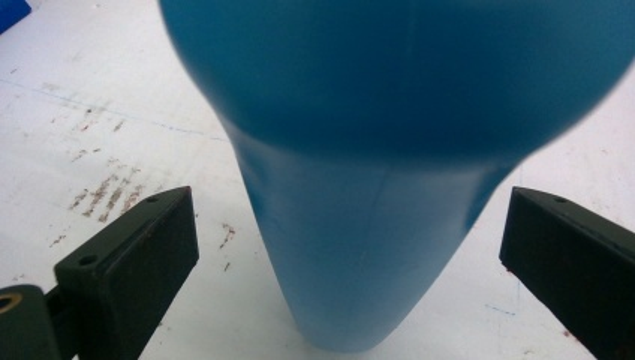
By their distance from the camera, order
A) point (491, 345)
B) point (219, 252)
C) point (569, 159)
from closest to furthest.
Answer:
point (491, 345) → point (219, 252) → point (569, 159)

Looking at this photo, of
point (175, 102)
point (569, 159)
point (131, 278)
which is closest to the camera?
point (131, 278)

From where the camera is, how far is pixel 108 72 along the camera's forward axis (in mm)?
265

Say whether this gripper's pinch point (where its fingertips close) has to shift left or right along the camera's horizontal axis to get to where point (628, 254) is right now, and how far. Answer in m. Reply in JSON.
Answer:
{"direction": "right", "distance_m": 0.051}

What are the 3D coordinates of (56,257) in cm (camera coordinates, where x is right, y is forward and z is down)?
(-14.7, 18.2, 4.4)

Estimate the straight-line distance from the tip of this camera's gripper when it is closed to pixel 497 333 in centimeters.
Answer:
11.2

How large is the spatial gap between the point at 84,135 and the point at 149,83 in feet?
0.202

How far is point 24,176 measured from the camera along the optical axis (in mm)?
212

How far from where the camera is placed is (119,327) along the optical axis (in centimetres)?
6.1

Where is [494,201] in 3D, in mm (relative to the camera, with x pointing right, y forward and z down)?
(106, 192, 13)

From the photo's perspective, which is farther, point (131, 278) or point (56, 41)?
point (56, 41)

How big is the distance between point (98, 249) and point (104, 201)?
16.4 centimetres

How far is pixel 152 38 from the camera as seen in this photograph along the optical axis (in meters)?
0.288

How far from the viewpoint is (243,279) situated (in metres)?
0.173

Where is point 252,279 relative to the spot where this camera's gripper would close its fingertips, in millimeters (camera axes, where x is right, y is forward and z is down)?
(-43, 60, 47)

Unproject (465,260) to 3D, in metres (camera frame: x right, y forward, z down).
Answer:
(0.080, 0.175, 0.043)

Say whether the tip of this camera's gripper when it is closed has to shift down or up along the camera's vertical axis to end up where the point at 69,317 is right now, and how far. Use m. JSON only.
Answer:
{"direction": "down", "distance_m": 0.018}

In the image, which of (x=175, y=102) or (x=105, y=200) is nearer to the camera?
(x=105, y=200)

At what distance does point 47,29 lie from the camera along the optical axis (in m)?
0.301

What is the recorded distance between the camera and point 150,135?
8.97 inches

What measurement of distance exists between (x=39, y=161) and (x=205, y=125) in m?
0.113

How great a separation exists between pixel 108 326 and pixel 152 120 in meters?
0.206

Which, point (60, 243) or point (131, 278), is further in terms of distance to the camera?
point (60, 243)

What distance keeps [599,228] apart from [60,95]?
0.328 meters

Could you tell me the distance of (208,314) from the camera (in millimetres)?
164

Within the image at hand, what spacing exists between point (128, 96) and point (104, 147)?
4.9cm

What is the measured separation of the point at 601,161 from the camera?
20.6cm
